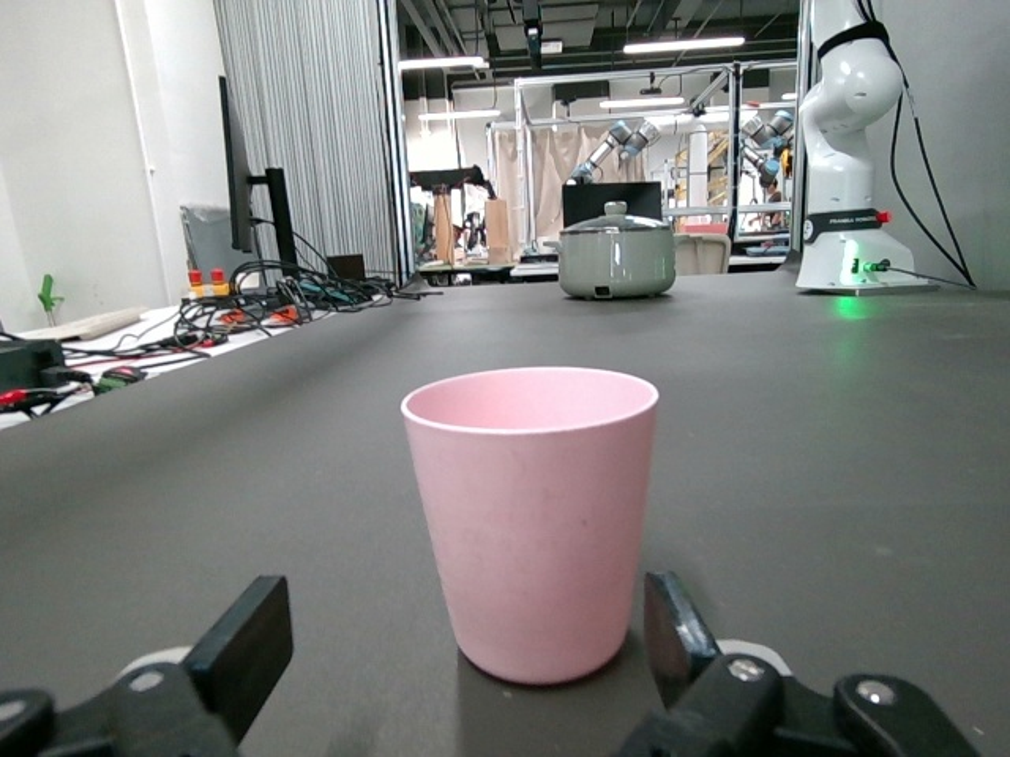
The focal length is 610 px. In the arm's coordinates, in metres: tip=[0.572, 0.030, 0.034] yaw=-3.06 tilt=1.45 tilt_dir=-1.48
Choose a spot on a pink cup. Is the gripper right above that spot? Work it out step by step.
Pink cup: pixel (531, 456)
Going straight down, the gripper lands at: (471, 616)
Gap right in the image ≈ 0.019 m
Gap up in the image ≈ -0.004 m
Image right, in the arm's axes = (cos(yaw), sin(yaw)) = (cos(-3.06), sin(-3.06)) = (-0.997, -0.082)
Image up, in the arm's axes = (-sin(yaw), cos(yaw)) = (0.082, -0.997)
Move = gap right * image right + gap up * image up = 0.019 * (-0.997, -0.082) + (-0.004) * (0.082, -0.997) = (-0.019, 0.002) m
New position = tip + move = (0.572, 0.030) + (-0.019, 0.002) = (0.553, 0.032) m
Distance to move = sqrt((-0.019)^2 + 0.002^2) = 0.019 m
Lined up (within 0.02 m)? 0.019 < 0.02, so yes
